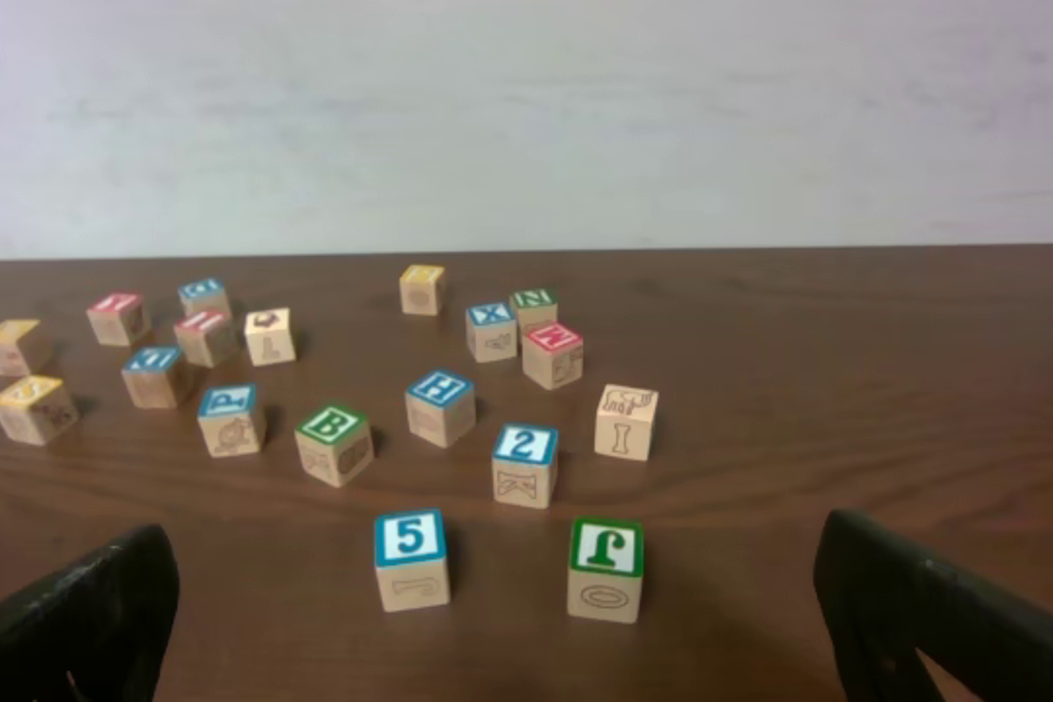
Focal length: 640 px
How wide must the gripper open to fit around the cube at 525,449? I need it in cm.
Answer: I'd say 3 cm.
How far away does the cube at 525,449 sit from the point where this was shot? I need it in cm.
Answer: Somewhere near 32 cm.
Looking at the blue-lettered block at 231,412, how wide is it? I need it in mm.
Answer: Roughly 35 mm.
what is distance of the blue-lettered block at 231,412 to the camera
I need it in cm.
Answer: I'd say 36 cm.
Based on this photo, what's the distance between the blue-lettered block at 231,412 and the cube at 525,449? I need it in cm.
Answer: It's about 17 cm.
